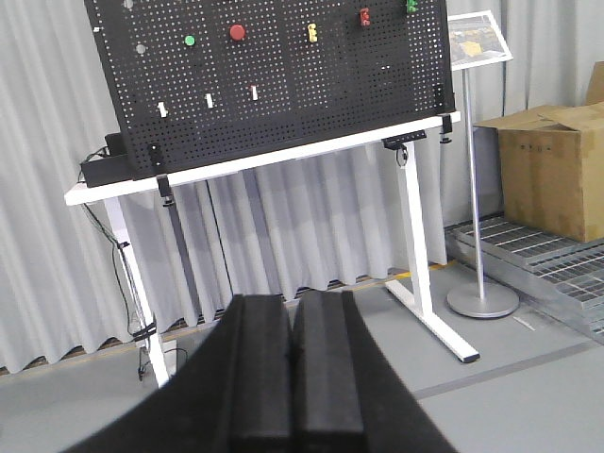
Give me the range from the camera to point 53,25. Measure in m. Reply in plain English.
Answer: The depth of point 53,25 is 1.69 m.
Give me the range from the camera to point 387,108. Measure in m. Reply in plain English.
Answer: The depth of point 387,108 is 1.36 m.
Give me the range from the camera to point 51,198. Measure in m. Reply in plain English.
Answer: The depth of point 51,198 is 1.83 m.
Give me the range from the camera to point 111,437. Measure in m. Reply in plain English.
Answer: The depth of point 111,437 is 0.07 m.
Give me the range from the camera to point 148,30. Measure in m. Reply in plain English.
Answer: The depth of point 148,30 is 1.16 m.
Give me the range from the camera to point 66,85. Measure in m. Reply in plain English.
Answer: The depth of point 66,85 is 1.75 m.
